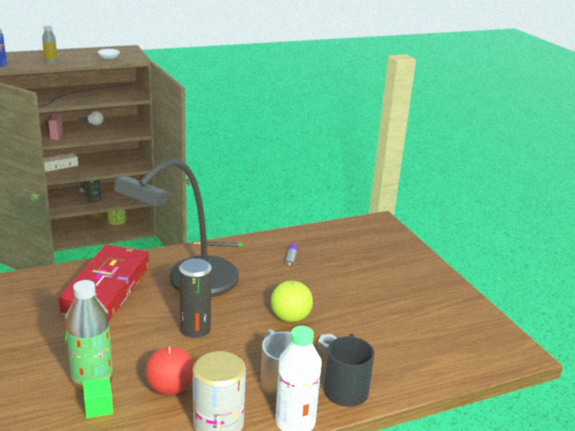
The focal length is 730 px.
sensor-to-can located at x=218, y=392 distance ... 1.0 m
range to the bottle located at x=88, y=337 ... 1.1 m
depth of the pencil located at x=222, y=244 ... 1.5 m
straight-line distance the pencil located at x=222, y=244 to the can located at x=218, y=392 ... 0.6 m
